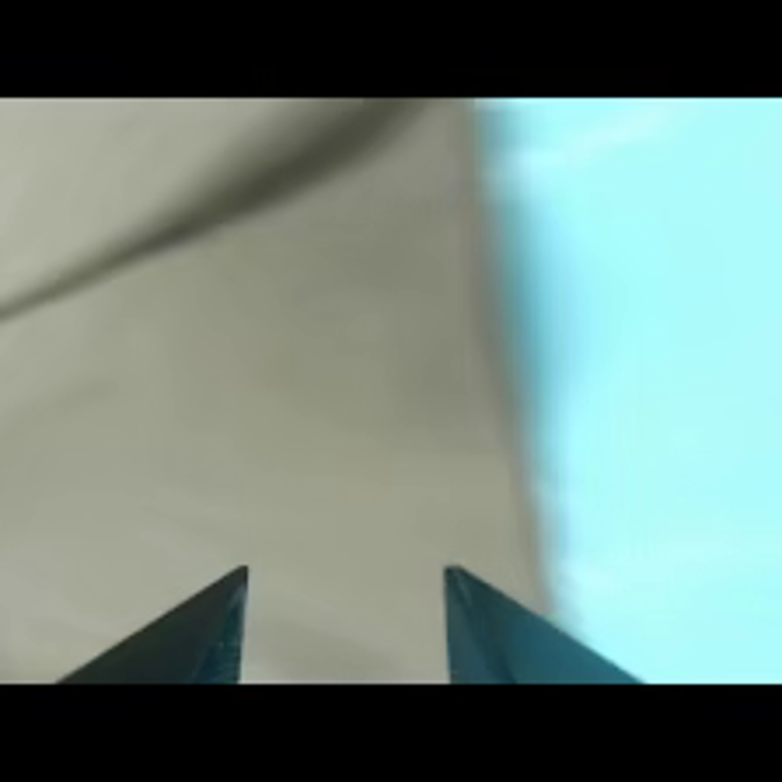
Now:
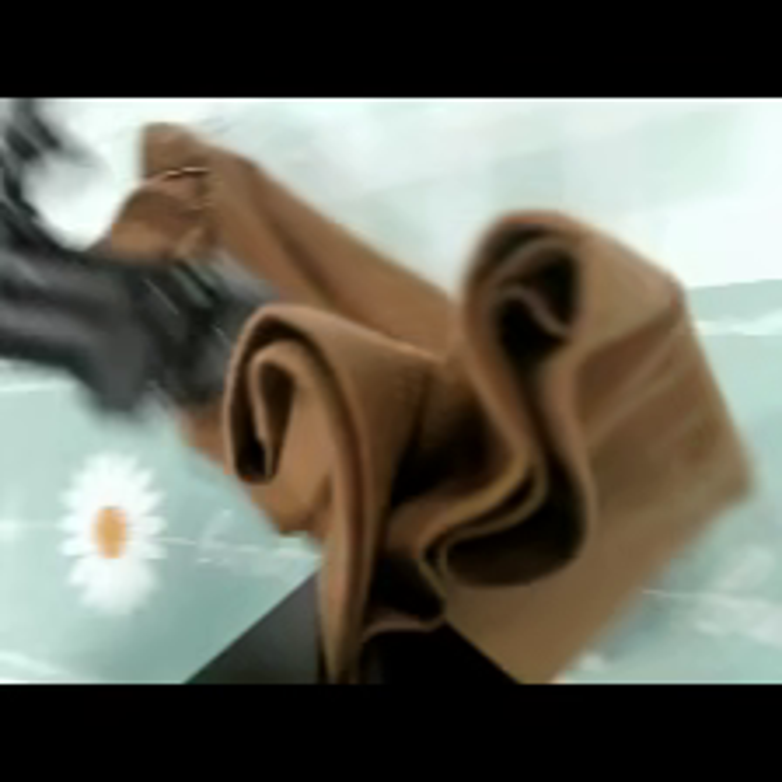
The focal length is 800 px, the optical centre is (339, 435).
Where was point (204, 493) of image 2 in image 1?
out of view
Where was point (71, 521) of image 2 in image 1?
out of view
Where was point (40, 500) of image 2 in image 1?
out of view
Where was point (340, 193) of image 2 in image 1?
out of view
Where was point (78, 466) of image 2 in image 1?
out of view
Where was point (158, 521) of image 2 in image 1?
out of view
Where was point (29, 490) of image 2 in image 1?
out of view
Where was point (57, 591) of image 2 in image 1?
out of view
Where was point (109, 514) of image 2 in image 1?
out of view
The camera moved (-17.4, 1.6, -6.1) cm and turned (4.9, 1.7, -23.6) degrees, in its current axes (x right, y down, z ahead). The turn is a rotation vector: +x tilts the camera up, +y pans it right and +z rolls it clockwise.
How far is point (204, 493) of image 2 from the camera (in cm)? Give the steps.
Same point in image 1: out of view, so can't triangulate
Depth by eye ≈ 53.6 cm
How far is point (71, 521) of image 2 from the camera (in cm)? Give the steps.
Same point in image 1: out of view, so can't triangulate
Depth by eye ≈ 62.8 cm
